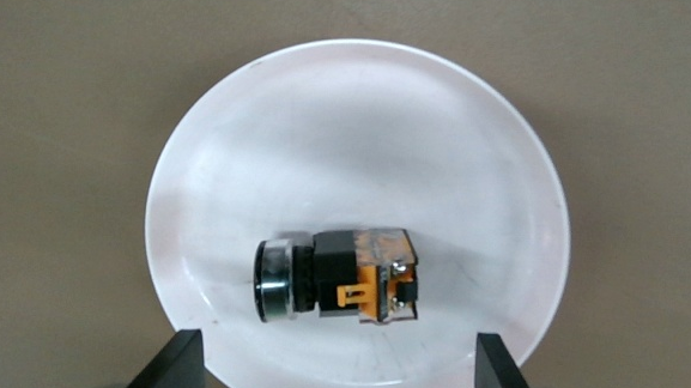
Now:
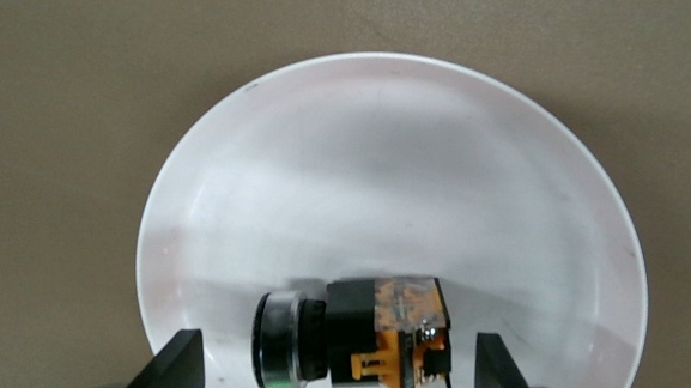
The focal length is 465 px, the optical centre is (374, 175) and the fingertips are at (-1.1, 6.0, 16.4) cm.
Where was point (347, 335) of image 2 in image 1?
[334, 270]
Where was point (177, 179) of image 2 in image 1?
[183, 144]
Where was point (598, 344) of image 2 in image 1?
[531, 280]
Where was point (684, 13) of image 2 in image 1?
[602, 18]
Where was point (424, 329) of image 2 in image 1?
[396, 266]
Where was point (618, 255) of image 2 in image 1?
[548, 209]
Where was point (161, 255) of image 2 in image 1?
[165, 211]
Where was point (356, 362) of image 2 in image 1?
[341, 292]
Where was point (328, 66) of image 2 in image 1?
[320, 50]
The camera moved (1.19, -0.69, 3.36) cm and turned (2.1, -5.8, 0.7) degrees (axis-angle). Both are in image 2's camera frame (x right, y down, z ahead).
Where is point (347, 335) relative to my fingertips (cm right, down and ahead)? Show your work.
Same point in image 1: (334, 270)
Lens distortion: small
Without the rotation = (334, 270) rotated by (-2.1, 5.8, -0.7) degrees = (382, 288)
Parallax in y = 288 - 335 = -47 px
Pixels from centre = 288 - 175 = 113 px
Depth = (focal length × move down - pixels from centre × move ahead) / parallax = (465 × (-0.69) - 113 × 3.36) / (-47) = (-320.85 - 379.68) / (-47) = -700.53 / (-47) = 14.9 cm
Right of the camera = (x - centre x) × depth / focal length = (347 - 374) × 14.9 / 465 = -0.9 cm
Down from the camera = (y - centre y) × depth / focal length = (335 - 175) × 14.9 / 465 = 5.1 cm
Offset = (right, down, depth) - fingertips = (-0.9, 5.1, 14.9) - (-1.1, 6.0, 16.4) = (0.2, -0.9, -1.5) cm
Between the fingers? yes
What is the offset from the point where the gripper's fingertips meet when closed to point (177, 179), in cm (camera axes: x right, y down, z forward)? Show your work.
Same point in image 1: (183, 144)
Lens distortion: small
Without the rotation = (183, 144) rotated by (-2.1, 5.8, -0.7) degrees = (236, 164)
Parallax in x = 236 - 177 = 59 px
Pixels from centre = 236 - 374 = -138 px
Depth = (focal length × move right - pixels from centre × move ahead) / parallax = (465 × 1.19 - (-138) × 3.36) / 59 = (553.35 - (-463.68)) / 59 = 1017.03 / 59 = 17.2 cm
Right of the camera = (x - centre x) × depth / focal length = (177 - 374) × 17.2 / 465 = -7.3 cm
Down from the camera = (y - centre y) × depth / focal length = (179 - 175) × 17.2 / 465 = 0.1 cm
Offset = (right, down, depth) - fingertips = (-7.3, 0.1, 17.2) - (-1.1, 6.0, 16.4) = (-6.2, -5.9, 0.8) cm
Between the fingers? no
